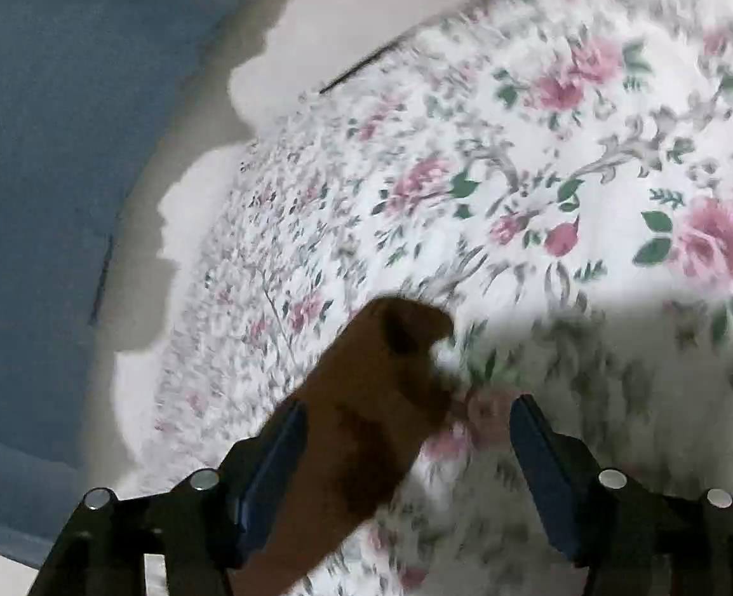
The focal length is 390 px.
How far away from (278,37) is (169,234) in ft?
1.647

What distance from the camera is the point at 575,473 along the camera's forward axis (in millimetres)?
67

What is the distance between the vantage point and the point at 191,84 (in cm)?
68.1

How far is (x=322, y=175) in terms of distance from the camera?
0.922ft

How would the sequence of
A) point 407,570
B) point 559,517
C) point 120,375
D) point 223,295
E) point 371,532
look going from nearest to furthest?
point 559,517 → point 407,570 → point 371,532 → point 223,295 → point 120,375

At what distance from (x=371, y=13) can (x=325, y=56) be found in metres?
0.205

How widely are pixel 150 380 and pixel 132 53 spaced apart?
2.158 ft

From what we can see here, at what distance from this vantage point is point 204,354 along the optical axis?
1.472 ft

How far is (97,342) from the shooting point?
670mm

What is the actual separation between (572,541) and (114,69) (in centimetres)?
83.7

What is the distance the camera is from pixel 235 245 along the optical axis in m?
0.470

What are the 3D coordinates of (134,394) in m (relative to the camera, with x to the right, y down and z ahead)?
(-0.503, 0.202, 0.720)

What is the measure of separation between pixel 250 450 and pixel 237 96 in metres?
0.839

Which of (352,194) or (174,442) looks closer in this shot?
(352,194)

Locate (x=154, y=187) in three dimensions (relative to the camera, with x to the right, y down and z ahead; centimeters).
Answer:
(-43.4, -22.2, 69.0)

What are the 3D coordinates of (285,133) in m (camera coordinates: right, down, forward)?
(-0.108, -0.210, 0.466)

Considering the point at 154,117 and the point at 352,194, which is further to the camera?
the point at 154,117

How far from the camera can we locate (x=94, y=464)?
0.677 meters

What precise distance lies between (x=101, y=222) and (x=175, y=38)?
0.369 metres

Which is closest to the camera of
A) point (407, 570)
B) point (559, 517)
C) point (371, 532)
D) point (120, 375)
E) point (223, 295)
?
point (559, 517)

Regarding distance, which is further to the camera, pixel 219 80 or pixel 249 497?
pixel 219 80

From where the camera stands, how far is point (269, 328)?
0.900 feet

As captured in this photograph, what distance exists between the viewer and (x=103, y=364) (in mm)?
681
